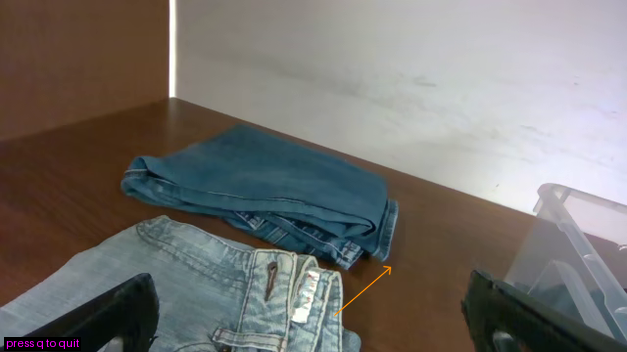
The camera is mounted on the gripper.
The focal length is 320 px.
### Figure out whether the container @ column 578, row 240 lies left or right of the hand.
Right.

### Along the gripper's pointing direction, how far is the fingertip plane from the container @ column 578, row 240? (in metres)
0.133m.

